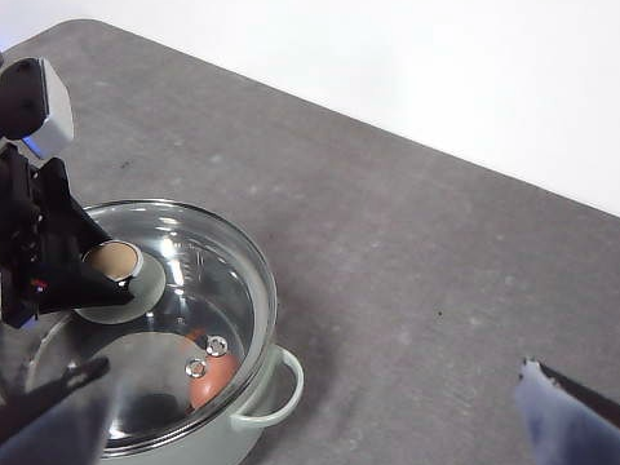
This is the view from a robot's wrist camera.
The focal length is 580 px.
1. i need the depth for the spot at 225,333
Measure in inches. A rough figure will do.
I'd say 22 in.
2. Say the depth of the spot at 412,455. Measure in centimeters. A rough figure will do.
The depth is 54 cm.
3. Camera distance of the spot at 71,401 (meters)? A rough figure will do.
Around 0.10 m.
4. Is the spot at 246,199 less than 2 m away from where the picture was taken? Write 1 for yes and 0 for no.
1
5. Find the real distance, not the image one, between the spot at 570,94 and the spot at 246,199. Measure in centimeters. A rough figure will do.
About 42 cm, straight-line.
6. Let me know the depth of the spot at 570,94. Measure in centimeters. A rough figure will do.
72 cm from the camera.
